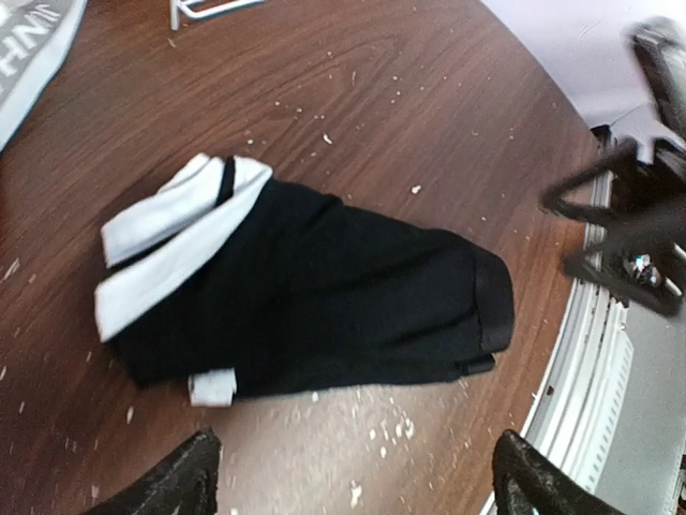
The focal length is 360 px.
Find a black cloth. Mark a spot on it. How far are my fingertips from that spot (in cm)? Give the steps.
Where the fingertips would meet: pixel (356, 451), depth ≈ 9.3 cm
Black cloth: pixel (325, 294), depth ≈ 16.6 cm
Ahead = object depth - fingertip depth = 16.6 - 9.3 = 7.3 cm
Right of the fingertips ≈ -1.4 cm
Down from the fingertips ≈ -4.0 cm
Distance = √(ahead² + right² + down²) = √(7.3² + (-1.4)² + (-4.0)²) = 8.4 cm
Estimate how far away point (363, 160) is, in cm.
22.4
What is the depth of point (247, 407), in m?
0.160
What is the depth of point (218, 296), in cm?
14.4
